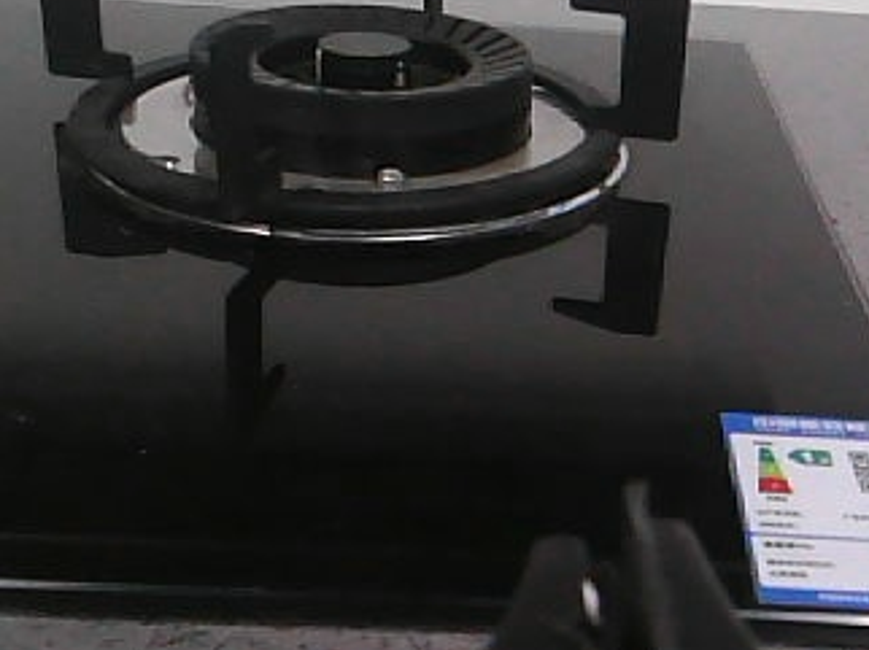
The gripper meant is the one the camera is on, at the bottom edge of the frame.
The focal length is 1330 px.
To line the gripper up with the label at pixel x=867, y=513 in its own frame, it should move 5 centimeters to the right and 7 centimeters down.
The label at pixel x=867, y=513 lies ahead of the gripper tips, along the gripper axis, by 13 centimeters.
